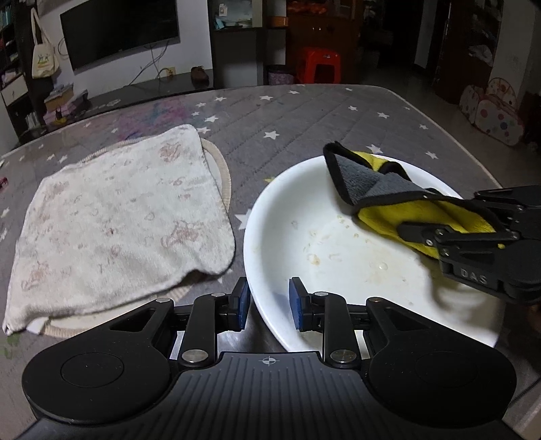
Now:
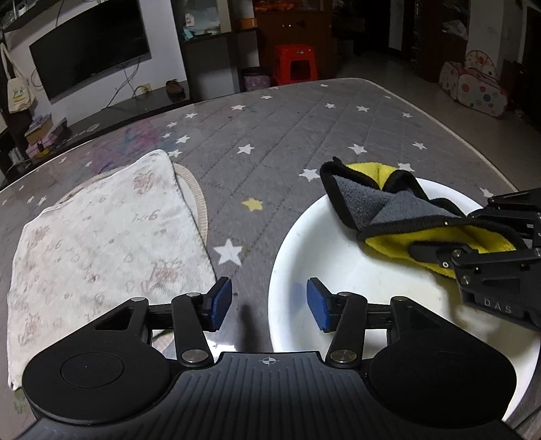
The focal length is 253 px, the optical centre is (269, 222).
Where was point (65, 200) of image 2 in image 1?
[88, 160]
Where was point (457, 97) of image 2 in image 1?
[474, 121]
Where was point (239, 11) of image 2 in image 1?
[272, 8]
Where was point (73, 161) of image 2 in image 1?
[98, 126]
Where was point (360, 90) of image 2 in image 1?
[382, 98]
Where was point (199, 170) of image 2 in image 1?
[226, 147]
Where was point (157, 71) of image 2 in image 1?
[184, 56]
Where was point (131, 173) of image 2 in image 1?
[159, 142]
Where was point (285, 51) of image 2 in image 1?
[312, 53]
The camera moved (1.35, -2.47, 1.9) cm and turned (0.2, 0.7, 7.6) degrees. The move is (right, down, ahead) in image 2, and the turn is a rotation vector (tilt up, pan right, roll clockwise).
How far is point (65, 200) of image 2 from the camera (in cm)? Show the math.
Same point in image 1: (88, 160)
Lens distortion: too large to triangulate
Estimated depth ≈ 30.6 cm
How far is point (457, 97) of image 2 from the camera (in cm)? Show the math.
Same point in image 1: (474, 121)
Lens distortion: too large to triangulate
Estimated depth ≈ 209.3 cm
